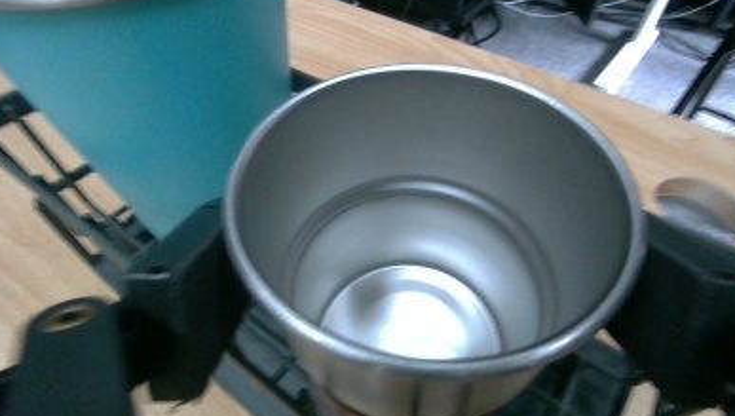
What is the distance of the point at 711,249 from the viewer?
0.065 metres

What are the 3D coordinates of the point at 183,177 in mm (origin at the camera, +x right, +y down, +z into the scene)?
(-52, -9, 118)

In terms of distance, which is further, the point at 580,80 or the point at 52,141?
the point at 580,80

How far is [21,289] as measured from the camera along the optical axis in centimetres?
21.5

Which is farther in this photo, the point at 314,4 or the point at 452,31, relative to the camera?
the point at 452,31

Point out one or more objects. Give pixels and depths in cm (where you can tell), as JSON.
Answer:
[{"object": "steel cup", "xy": [435, 257]}, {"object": "teal tumbler", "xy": [149, 76], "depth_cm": 8.9}]

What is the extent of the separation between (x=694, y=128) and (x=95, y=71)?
0.351 m

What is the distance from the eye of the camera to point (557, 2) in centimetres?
175.2

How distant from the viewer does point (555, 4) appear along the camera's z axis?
1744 mm

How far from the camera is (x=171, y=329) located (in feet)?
0.211

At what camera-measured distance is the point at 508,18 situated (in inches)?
65.99

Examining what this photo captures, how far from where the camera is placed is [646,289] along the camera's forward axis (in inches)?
2.74

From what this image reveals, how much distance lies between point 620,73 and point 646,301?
1586 millimetres

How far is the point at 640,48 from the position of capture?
1448mm

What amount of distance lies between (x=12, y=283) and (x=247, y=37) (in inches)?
8.37

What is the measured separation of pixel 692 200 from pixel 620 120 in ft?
0.234

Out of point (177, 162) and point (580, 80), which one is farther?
point (580, 80)

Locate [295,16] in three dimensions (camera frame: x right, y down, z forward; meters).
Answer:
(-0.072, -0.191, 0.407)
